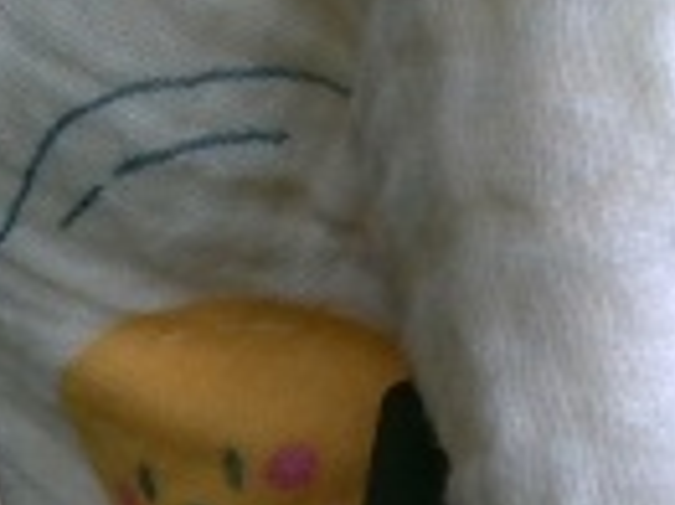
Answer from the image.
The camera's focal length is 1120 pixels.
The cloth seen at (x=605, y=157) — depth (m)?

0.071

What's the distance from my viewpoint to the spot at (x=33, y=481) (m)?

0.120

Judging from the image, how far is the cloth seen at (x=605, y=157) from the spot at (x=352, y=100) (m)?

0.026

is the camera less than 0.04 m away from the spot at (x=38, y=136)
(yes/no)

no

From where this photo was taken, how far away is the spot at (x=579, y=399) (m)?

0.072

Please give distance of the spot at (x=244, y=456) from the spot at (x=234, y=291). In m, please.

0.015

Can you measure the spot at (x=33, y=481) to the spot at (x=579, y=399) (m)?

0.069

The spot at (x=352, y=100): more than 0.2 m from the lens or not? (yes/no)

no

